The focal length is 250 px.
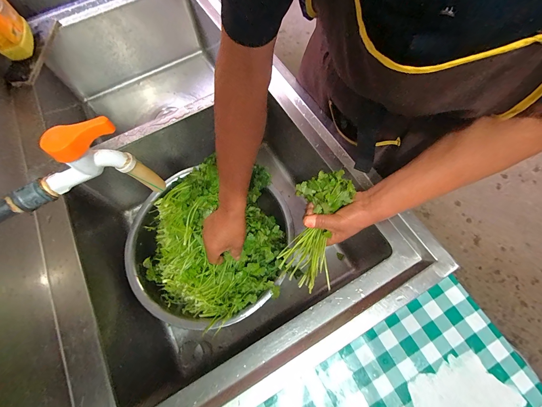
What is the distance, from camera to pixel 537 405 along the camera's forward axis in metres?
0.393

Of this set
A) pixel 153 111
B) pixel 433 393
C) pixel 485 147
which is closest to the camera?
pixel 485 147

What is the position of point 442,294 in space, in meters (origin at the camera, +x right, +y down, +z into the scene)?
(0.316, 0.168, 0.461)

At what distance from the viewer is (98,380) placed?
0.407 meters

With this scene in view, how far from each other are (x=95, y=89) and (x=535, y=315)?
6.377 feet

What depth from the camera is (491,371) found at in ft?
1.342

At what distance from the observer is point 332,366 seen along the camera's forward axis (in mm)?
432

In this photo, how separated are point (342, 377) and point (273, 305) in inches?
10.02

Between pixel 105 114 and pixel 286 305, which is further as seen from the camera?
pixel 105 114

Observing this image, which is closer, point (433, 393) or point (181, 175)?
point (433, 393)

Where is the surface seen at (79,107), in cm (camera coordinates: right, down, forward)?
(-69.6, -34.8, 90.7)

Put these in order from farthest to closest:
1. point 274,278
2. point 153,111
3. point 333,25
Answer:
point 153,111
point 274,278
point 333,25

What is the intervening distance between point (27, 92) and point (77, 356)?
0.664 m

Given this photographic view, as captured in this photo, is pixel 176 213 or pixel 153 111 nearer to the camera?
pixel 176 213

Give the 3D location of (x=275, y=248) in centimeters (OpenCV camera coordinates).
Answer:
(1.0, 10.9, 60.7)

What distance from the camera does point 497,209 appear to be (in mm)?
1200

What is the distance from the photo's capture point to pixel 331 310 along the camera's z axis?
429mm

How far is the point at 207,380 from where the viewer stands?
1.318 ft

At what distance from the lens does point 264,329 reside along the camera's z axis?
0.613m

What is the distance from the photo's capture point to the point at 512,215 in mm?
1177

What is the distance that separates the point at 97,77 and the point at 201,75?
0.362m

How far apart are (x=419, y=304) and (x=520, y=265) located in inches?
40.99

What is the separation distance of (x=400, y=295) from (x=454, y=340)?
5.06 inches
